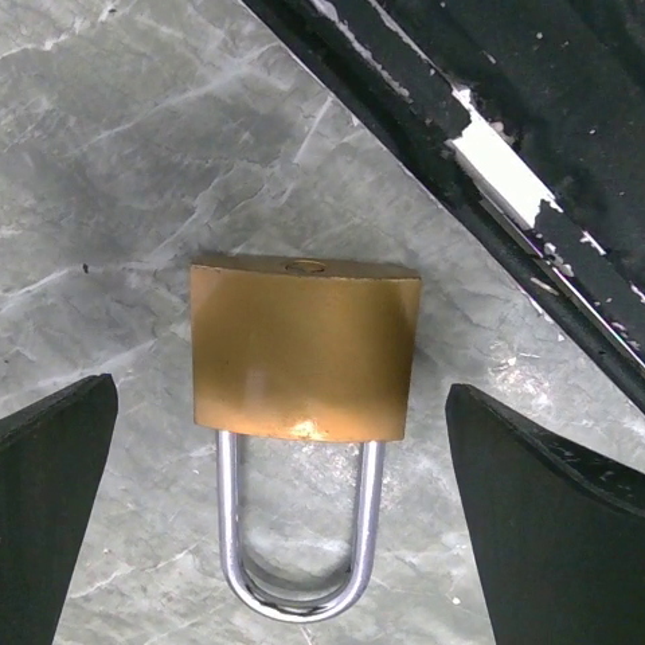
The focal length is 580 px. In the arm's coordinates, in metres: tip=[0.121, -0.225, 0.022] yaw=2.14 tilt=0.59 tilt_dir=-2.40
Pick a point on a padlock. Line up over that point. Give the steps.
Padlock: at (304, 323)
Going straight down, the gripper lands at: (281, 394)
Gap right in the picture ≈ 0.006 m
Gap up in the picture ≈ 0.021 m
Picture right, in the arm's axes = (cos(yaw), sin(yaw)) = (cos(2.14), sin(2.14)) = (-0.539, 0.842)
Picture up, in the arm's axes = (-sin(yaw), cos(yaw)) = (-0.842, -0.539)
Move = gap right * picture right + gap up * picture up = 0.006 * (-0.539, 0.842) + 0.021 * (-0.842, -0.539) = (-0.021, -0.006) m
Goal = tip + move = (0.121, -0.225) + (-0.021, -0.006) = (0.100, -0.231) m
Distance to move = sqrt((-0.021)^2 + (-0.006)^2) = 0.022 m
Lined up before the move (within 0.02 m)? 0.022 >= 0.02, so no
